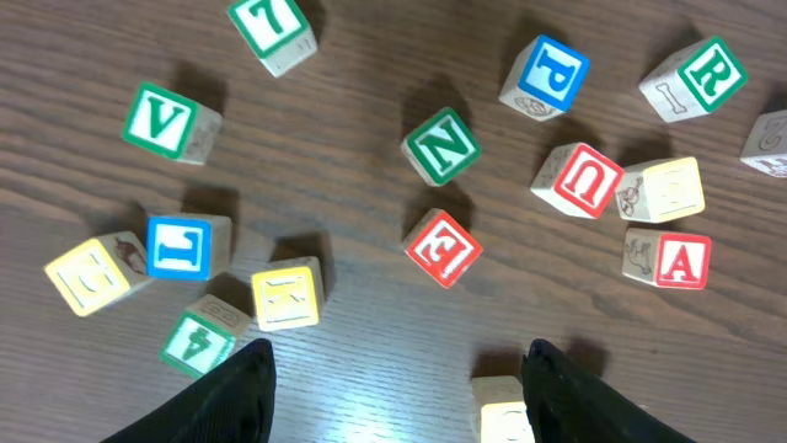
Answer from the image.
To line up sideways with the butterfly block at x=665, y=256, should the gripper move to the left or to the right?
Right
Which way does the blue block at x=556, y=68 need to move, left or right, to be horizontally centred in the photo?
Left
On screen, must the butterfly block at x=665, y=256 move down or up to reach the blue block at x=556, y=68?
Up
